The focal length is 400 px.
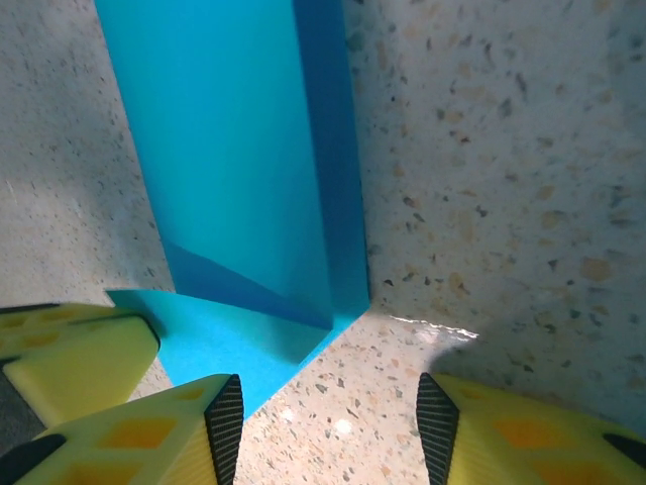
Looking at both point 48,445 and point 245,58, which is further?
point 245,58

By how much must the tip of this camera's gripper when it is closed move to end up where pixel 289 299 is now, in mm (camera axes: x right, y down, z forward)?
(-11, -21, 12)

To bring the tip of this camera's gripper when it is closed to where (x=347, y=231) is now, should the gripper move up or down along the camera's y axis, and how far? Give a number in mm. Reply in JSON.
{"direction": "up", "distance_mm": 38}

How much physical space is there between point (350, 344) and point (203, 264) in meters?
0.057

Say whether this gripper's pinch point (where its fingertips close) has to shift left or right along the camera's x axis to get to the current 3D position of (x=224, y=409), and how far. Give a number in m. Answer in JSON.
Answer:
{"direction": "left", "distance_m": 0.022}

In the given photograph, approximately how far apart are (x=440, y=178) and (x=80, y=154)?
175 millimetres

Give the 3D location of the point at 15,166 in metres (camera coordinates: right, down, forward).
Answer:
(-0.202, -0.053, 0.256)

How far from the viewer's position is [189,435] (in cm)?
6.3

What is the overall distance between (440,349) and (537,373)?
2.0cm

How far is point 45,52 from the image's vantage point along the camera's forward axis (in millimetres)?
168

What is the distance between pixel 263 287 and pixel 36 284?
0.322m

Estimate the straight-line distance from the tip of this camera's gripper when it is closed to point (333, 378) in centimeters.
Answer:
2.4

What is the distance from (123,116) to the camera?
144 millimetres

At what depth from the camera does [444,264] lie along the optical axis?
8.1 cm

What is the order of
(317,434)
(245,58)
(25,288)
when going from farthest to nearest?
(25,288) → (317,434) → (245,58)

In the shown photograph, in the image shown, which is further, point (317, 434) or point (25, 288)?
point (25, 288)

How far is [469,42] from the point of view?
0.064 meters

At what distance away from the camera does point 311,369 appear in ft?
0.400

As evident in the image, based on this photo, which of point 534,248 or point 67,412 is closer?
point 534,248

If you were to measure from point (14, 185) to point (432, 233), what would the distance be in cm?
31.0

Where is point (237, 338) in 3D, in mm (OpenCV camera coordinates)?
(-27, 29, 122)

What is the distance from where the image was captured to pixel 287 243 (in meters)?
0.098

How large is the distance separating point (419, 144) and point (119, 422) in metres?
0.074

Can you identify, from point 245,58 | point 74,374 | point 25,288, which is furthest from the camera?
point 25,288

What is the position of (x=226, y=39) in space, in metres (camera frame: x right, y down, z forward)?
(-0.022, -0.046, 0.088)

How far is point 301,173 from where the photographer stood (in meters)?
0.087

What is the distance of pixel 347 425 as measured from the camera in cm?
12.0
